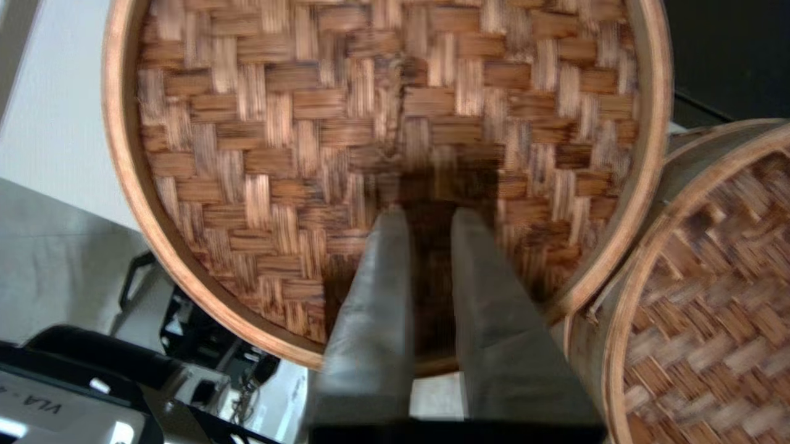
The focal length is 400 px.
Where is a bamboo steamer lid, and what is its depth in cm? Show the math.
Location: (305, 113)
Endpoints: (123, 187), (653, 187)
Size in the image = 653 - 123 = 530 px
True size ≈ 25.8 cm
Distance = focal length · true size / size in the image = 400 · 25.8 / 530 = 19.5 cm
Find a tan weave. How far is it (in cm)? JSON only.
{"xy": [706, 386], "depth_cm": 22.9}
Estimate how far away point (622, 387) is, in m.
0.218
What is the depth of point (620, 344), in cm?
21.2
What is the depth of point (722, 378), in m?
0.228
